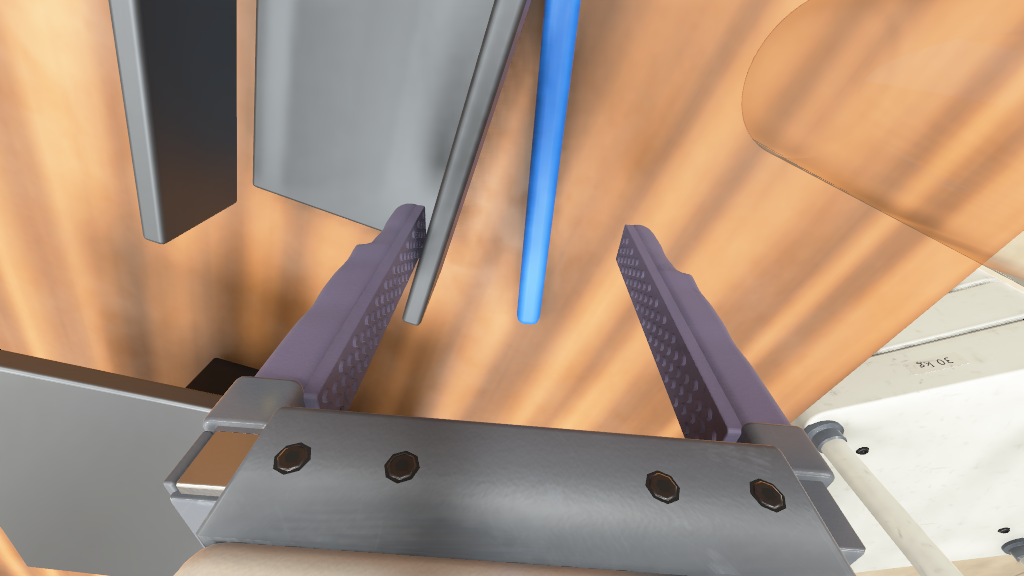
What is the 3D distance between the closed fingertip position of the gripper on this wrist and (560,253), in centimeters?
6.5

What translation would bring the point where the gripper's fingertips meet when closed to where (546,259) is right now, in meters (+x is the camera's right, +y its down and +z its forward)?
(0.014, 0.007, 0.050)

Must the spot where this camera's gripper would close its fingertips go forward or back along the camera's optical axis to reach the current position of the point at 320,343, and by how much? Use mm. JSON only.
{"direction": "back", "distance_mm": 78}

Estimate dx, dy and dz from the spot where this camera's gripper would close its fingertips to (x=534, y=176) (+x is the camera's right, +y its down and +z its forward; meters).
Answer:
(0.006, -0.030, 0.024)

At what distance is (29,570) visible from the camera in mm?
511

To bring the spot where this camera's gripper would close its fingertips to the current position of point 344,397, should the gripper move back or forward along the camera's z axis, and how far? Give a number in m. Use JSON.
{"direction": "back", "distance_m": 0.075}

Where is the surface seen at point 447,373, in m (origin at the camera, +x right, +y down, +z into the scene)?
(-0.046, 0.061, 0.284)

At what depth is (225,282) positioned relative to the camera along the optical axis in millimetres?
249

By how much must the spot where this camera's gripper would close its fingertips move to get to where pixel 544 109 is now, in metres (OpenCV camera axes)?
(0.009, -0.055, 0.007)

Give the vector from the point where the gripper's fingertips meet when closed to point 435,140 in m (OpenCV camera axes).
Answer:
(-0.040, -0.045, 0.017)

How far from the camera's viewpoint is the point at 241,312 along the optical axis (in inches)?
10.31

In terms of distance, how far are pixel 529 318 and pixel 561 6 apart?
15.1 cm

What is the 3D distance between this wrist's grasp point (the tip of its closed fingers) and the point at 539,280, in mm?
59

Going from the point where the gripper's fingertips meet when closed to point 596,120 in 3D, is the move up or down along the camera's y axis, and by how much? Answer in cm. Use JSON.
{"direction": "up", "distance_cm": 5.6}

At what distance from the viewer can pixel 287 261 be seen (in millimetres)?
239

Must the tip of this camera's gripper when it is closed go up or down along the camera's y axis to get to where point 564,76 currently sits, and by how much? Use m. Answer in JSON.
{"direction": "up", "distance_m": 0.066}

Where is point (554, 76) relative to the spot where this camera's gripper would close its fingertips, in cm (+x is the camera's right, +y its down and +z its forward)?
(1.3, -6.5, 0.0)

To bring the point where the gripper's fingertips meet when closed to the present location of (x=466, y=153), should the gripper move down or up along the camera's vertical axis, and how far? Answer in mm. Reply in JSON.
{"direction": "up", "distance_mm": 19}

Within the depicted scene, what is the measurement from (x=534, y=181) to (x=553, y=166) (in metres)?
0.011
